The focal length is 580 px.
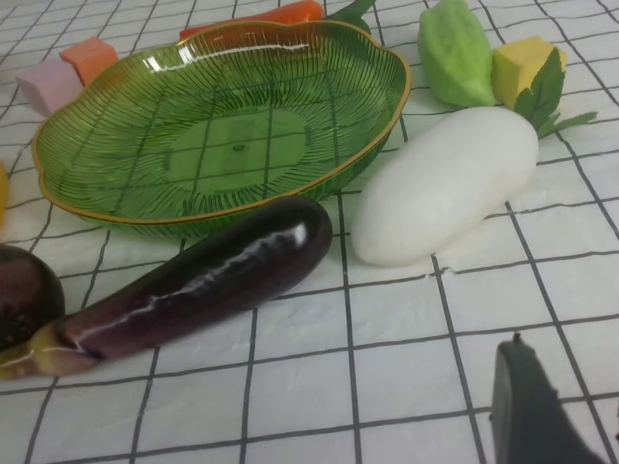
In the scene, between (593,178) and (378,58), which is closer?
(593,178)

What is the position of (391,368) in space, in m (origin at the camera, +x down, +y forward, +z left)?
(0.061, 0.259, -0.036)

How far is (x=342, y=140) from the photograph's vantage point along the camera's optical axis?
0.41 m

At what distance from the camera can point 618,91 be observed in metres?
0.39

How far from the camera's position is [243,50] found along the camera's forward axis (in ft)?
1.65

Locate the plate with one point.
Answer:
(120, 216)

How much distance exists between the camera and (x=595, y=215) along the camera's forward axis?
308 mm

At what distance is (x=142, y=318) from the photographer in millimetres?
279

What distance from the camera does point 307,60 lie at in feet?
1.59

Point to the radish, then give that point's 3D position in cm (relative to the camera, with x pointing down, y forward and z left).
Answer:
[442, 187], at (-2.3, 29.1, -6.7)

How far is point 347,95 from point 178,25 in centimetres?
27.2

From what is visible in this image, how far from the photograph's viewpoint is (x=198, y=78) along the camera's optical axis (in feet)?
1.63

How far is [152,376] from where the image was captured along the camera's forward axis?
0.932 feet

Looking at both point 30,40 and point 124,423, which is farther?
point 30,40

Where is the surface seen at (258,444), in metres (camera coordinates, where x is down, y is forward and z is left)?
(0.089, 0.246, 0.021)

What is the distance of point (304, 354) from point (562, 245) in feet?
0.47

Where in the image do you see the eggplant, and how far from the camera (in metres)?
(197, 283), 0.282 metres

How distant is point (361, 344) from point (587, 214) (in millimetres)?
146

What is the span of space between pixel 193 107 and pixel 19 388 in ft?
0.87
